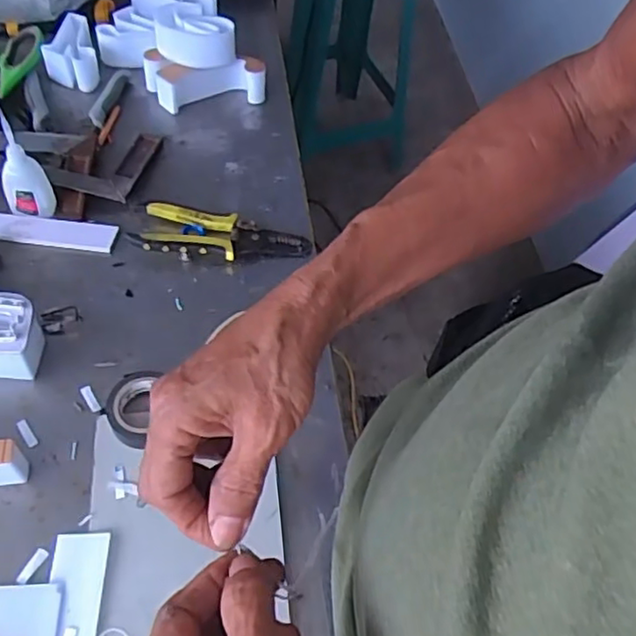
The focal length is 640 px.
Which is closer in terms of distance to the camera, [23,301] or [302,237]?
[23,301]

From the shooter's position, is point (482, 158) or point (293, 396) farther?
point (482, 158)

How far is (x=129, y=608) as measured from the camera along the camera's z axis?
434 mm

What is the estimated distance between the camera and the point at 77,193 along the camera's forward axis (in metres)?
0.620

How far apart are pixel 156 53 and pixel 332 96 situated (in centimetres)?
129.3

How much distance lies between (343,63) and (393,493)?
5.694 ft

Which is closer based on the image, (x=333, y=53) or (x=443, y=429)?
(x=443, y=429)

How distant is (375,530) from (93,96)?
2.054 ft

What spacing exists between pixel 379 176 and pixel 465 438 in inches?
62.49

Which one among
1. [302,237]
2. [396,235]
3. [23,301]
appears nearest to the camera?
[396,235]

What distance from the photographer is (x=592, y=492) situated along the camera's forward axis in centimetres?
22.4

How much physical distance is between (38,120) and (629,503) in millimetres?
669

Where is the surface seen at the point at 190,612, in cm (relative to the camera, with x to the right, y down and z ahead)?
(-5.8, 13.4, 29.4)

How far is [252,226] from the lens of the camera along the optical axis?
2.085 feet

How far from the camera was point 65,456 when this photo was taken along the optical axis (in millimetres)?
492

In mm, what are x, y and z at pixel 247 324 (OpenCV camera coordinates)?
(-36, 3, 324)

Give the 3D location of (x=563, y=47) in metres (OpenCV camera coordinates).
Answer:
(0.931, -1.029, 2.441)

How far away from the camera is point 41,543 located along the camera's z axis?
0.454 metres

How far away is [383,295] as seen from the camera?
14.20 inches

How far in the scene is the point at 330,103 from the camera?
195.4 centimetres

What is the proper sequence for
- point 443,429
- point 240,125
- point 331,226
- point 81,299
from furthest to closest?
point 331,226, point 240,125, point 81,299, point 443,429

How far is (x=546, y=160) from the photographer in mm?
376

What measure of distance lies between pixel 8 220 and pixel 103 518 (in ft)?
1.034
